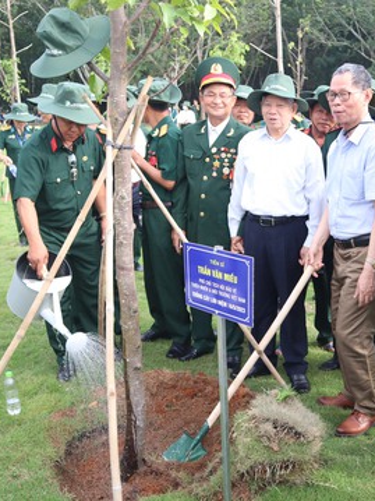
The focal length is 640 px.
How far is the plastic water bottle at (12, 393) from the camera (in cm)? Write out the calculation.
Edges: (9, 370), (14, 416)
Real size ~ 33.0 cm
Size in pixels = sqrt((14 - 9)**2 + (416 - 370)**2) = 46 px
Distance from the camera = focal length * real size / size in pixels = 640 * 33.0 / 46 = 459.1 cm
